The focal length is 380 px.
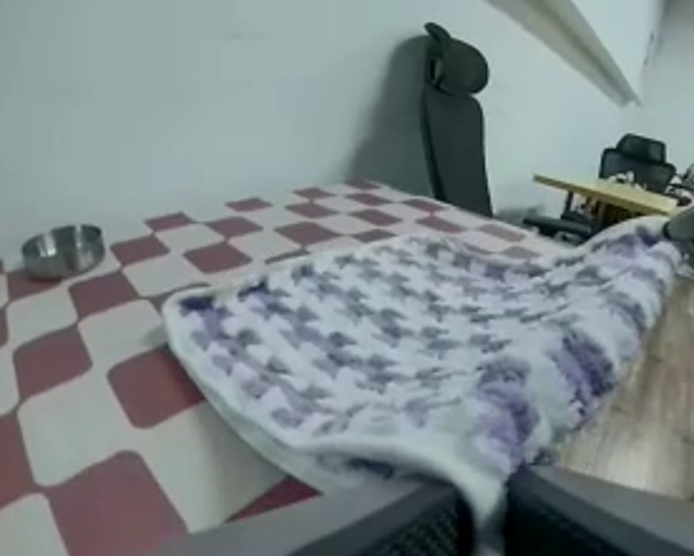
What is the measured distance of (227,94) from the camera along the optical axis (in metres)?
0.643

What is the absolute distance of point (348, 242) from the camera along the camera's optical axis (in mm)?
536

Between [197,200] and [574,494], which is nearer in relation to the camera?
[574,494]

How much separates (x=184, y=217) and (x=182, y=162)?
3.95 inches

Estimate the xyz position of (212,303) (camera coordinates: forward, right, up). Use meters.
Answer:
(0.305, -0.104, -0.019)

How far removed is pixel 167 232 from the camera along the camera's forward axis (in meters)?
0.550

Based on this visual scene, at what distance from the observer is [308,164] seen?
2.685ft

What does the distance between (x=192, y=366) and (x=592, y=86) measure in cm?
278.9

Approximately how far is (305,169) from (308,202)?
0.150 metres

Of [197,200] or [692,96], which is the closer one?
[197,200]

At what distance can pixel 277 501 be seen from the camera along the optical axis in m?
0.203

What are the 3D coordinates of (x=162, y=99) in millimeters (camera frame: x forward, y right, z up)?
(575, -299, 268)

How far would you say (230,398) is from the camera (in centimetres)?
23.3

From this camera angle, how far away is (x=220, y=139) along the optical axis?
66.8 cm

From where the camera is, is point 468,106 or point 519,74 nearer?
point 468,106

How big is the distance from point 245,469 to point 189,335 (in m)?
0.108

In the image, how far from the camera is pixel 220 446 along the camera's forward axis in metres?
0.238
